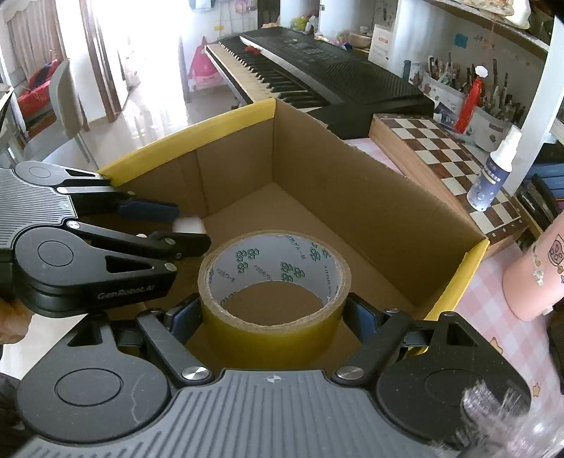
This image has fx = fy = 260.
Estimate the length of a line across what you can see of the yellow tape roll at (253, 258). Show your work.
True size: about 6.2 cm
Edge pixels: (202, 299), (344, 299)
Size in the image = 344 - 202 = 142 px
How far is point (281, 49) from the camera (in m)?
0.669
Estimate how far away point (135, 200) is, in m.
0.174
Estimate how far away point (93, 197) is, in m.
0.146
